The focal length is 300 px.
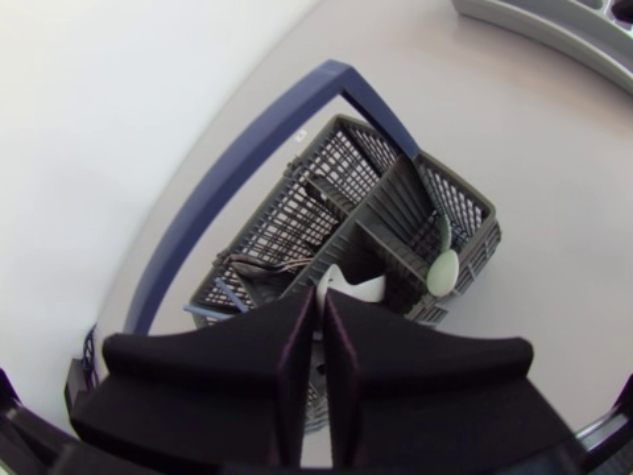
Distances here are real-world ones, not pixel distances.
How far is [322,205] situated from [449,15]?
0.37m

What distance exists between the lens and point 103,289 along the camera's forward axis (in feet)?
2.12

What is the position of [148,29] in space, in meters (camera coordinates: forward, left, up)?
(0.386, 0.313, 0.375)

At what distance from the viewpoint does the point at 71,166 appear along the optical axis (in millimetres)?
441

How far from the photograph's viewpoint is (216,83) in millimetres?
544

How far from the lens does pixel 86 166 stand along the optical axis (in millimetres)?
464

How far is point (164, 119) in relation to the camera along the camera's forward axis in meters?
0.52

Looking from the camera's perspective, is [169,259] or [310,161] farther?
[310,161]

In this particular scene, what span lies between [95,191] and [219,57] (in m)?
0.39

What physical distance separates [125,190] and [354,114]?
0.51 m

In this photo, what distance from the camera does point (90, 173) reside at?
47.8 centimetres

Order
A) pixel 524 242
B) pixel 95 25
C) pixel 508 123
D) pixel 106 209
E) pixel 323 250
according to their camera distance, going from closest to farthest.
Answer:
pixel 323 250, pixel 524 242, pixel 508 123, pixel 95 25, pixel 106 209

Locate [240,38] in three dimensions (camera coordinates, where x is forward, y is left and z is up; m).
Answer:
(0.508, 0.159, 0.409)

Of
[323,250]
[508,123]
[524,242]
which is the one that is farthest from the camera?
[508,123]

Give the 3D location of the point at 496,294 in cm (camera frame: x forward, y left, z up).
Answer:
(22.8, -15.9, -5.4)

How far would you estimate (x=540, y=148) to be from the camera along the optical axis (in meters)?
0.23

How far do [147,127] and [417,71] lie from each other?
511mm

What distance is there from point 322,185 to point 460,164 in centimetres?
15.3

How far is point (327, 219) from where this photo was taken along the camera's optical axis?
0.967 feet

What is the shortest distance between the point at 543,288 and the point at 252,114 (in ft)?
1.69

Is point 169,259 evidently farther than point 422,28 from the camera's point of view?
No

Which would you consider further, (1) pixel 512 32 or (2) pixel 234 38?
(2) pixel 234 38

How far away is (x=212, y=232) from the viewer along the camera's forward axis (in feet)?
1.51
